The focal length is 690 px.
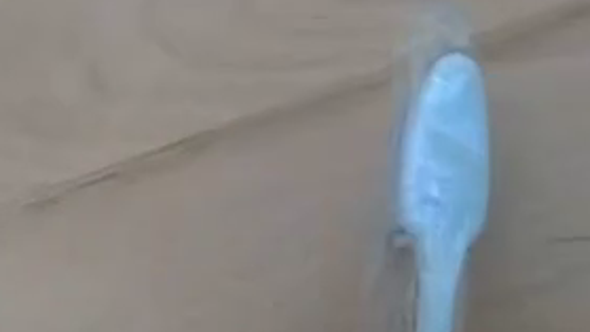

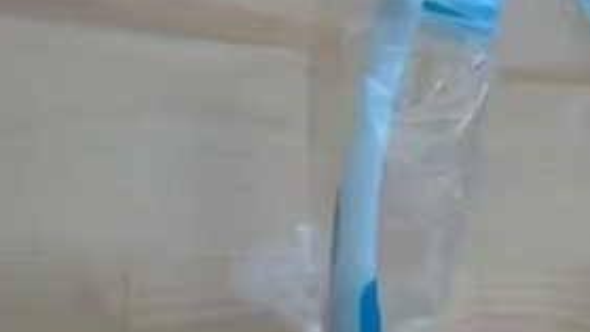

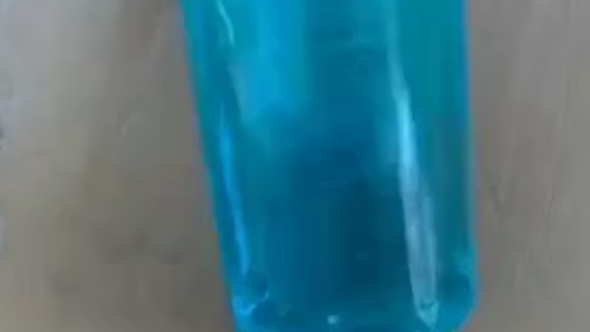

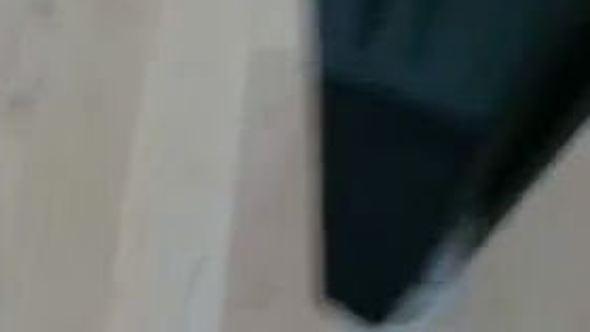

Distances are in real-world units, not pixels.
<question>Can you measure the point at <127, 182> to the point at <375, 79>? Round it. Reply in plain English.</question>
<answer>It comes to 21 centimetres.</answer>
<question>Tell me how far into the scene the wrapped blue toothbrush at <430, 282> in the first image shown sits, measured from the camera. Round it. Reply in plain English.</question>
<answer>Roughly 11 centimetres from the viewpoint.</answer>
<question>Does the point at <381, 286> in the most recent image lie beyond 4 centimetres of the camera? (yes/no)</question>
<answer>Yes</answer>
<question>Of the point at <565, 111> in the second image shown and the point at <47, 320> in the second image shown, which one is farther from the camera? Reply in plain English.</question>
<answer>The farther one is the point at <565, 111> in the second image shown.</answer>
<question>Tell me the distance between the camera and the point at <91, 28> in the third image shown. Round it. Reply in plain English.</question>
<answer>Somewhere near 10 centimetres.</answer>
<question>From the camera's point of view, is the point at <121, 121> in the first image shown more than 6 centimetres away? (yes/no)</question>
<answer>Yes</answer>
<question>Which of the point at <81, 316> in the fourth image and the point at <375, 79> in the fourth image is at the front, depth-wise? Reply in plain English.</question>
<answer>the point at <375, 79> in the fourth image</answer>
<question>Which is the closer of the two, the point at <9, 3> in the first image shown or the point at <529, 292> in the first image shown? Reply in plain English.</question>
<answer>The point at <529, 292> in the first image shown sits closer.</answer>
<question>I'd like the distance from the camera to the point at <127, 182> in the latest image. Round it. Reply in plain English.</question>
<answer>About 29 centimetres.</answer>
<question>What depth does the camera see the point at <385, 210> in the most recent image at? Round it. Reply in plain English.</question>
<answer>Depth: 10 centimetres.</answer>
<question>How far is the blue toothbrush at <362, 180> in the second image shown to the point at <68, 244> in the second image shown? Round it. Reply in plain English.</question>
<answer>roughly 6 centimetres</answer>
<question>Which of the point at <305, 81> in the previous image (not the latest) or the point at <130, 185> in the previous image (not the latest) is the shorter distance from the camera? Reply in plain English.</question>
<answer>Going with the point at <305, 81> in the previous image (not the latest).</answer>
